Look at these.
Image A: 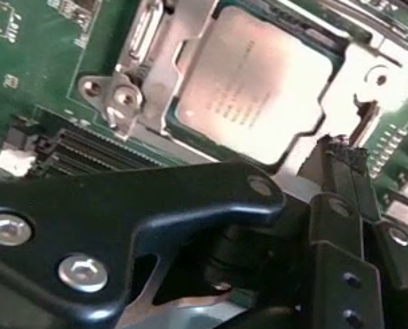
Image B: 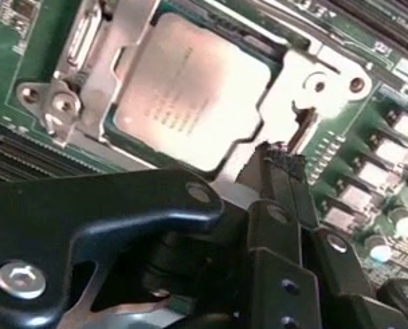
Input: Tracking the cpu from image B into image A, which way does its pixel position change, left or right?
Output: right
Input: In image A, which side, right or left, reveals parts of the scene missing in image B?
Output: left
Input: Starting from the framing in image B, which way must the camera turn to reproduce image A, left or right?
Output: left
